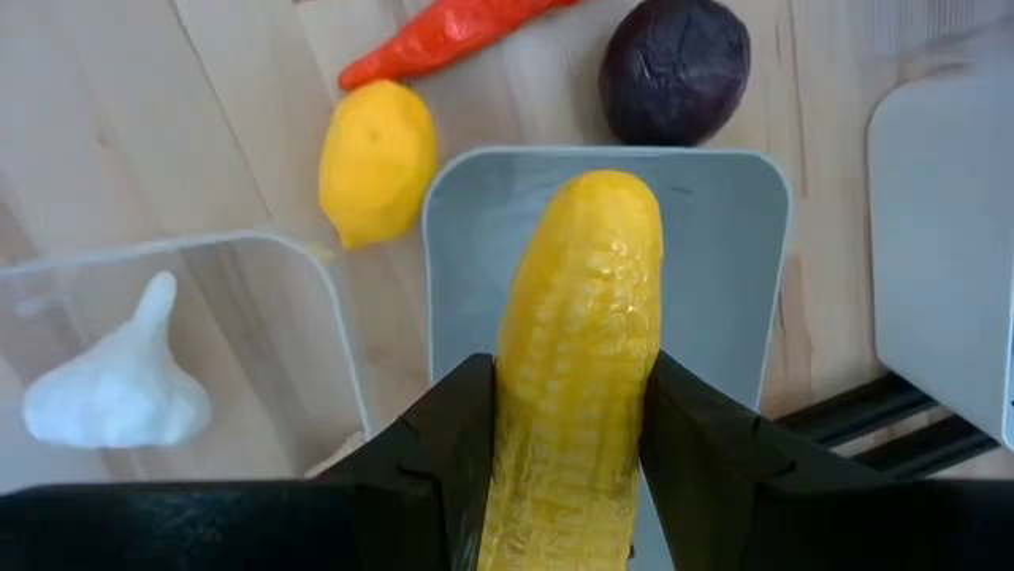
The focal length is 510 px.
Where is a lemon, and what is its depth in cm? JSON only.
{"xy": [377, 162], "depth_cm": 19.4}
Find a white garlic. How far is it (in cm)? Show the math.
Location: (121, 395)
Edge pixels: (94, 345), (179, 443)
Size in the image = √((179 − 94)² + (443 − 345)²) = 130 px
Actual size ≈ 5.1 cm
Distance from the camera = focal length × actual size ÷ size in the image = 510 × 5.1 ÷ 130 = 20.0 cm
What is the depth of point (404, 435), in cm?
6.8
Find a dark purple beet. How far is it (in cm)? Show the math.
Location: (674, 67)
Edge pixels: (599, 72), (748, 72)
Size in the image = 748 − 599 = 149 px
Actual size ≈ 5.9 cm
Distance from the camera = focal length × actual size ÷ size in the image = 510 × 5.9 ÷ 149 = 20.2 cm
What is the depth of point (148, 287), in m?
0.221
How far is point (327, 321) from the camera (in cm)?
25.1
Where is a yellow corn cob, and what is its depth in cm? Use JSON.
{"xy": [579, 318], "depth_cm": 8.9}
